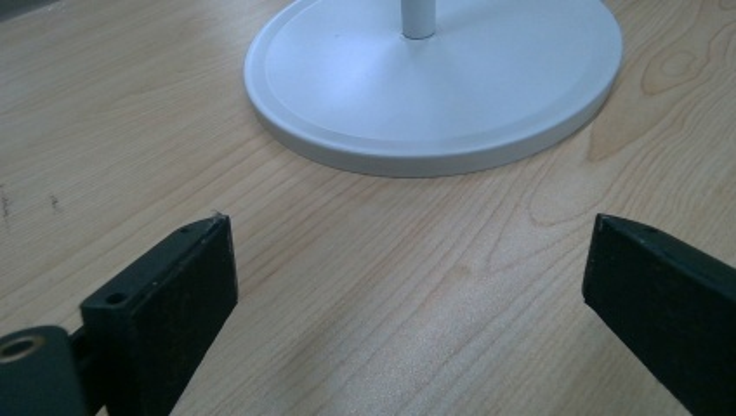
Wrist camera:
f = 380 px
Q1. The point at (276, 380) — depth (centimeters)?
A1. 11.8

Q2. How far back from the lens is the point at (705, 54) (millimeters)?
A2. 187

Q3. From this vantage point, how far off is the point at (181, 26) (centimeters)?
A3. 28.7

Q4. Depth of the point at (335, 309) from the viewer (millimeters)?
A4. 130

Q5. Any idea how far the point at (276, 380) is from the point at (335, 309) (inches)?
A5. 1.1

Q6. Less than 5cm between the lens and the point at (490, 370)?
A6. No

